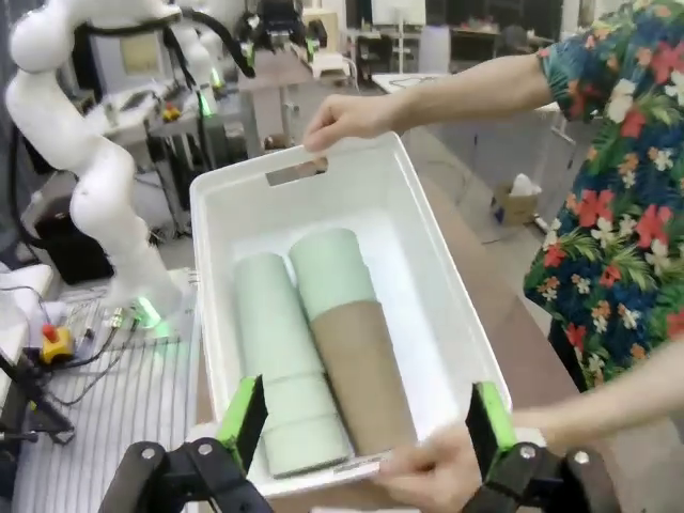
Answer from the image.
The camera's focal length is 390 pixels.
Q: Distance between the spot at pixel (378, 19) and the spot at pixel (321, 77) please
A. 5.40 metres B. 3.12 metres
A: B
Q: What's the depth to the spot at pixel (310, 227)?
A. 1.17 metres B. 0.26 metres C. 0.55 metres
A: C
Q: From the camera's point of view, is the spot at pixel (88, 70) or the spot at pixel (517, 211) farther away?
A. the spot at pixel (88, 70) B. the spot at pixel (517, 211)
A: A
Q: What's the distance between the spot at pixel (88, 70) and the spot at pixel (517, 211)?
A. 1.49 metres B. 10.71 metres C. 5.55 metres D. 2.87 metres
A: C
